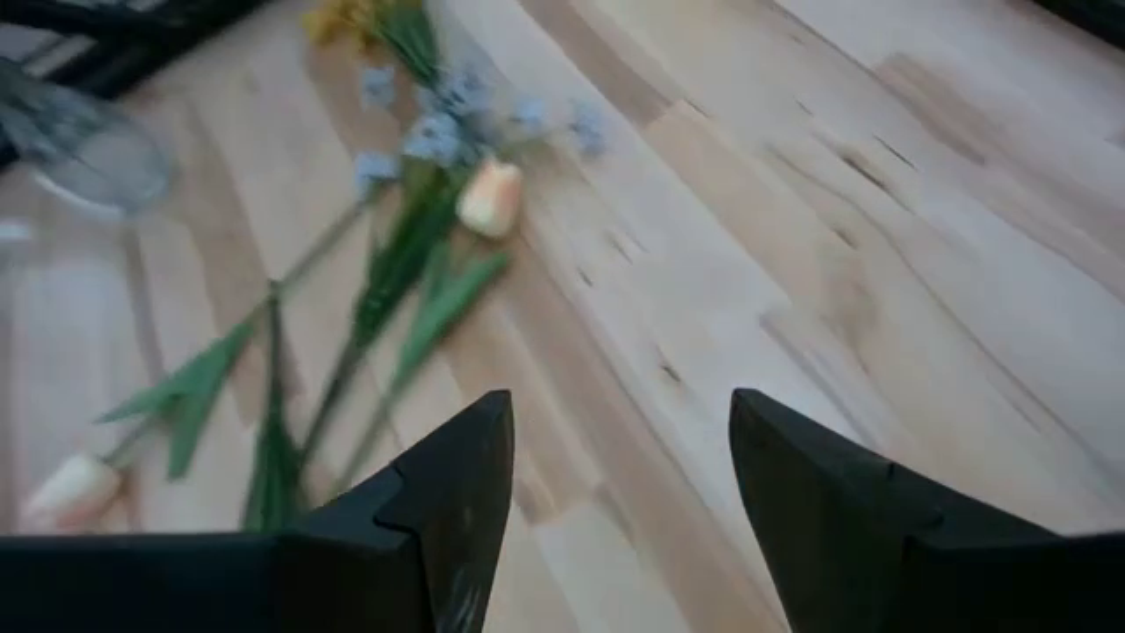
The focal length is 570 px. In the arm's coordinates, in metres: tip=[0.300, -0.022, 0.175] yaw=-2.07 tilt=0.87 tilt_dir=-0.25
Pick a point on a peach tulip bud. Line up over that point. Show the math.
Peach tulip bud: at (489, 199)
Spot straight below the gripper: (699, 530)
Gap right in the picture ≈ -0.101 m
Gap up in the picture ≈ 0.184 m
Picture right, in the arm's axes = (cos(yaw), sin(yaw)) = (cos(-2.07), sin(-2.07)) = (-0.479, -0.878)
Picture up, in the arm's axes = (-sin(yaw), cos(yaw)) = (0.878, -0.479)
Move = gap right · picture right + gap up · picture up = -0.101 · (-0.479, -0.878) + 0.184 · (0.878, -0.479) = (0.210, 0.001) m
New position = tip + move = (0.300, -0.022) + (0.210, 0.001) = (0.510, -0.021) m
Distance to move = √(0.210² + 0.001²) = 0.210 m
Lined up already (within 0.02 m)? 0.210 ≥ 0.02, so no
